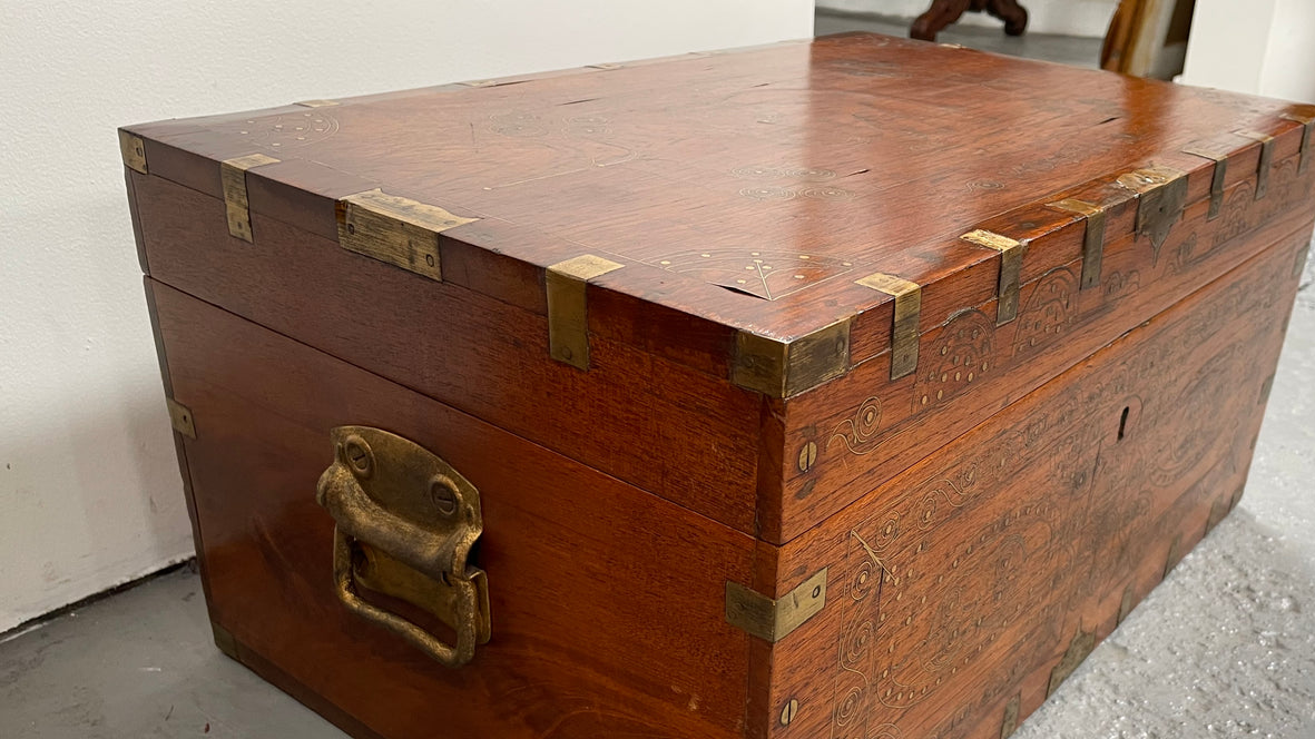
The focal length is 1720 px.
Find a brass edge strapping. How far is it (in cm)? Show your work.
Location: (394, 230)
Endpoints: (335, 215), (440, 242)
Size in pixels = √((440 - 335)² + (242 - 215)²) = 108 px
Actual size ≈ 5.0 cm
Distance = focal length · actual size / size in pixels = 1720 · 5.0 / 108 = 79.6 cm
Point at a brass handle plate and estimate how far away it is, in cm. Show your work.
Location: (405, 540)
Endpoints: (351, 426), (467, 661)
Size in pixels = √((467 - 351)² + (661 - 426)²) = 262 px
Actual size ≈ 13.2 cm
Distance = focal length · actual size / size in pixels = 1720 · 13.2 / 262 = 86.7 cm
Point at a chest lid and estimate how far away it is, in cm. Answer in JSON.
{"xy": [737, 188], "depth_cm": 88.7}
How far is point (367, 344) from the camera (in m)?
0.848
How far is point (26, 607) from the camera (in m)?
1.084
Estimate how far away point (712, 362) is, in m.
0.718
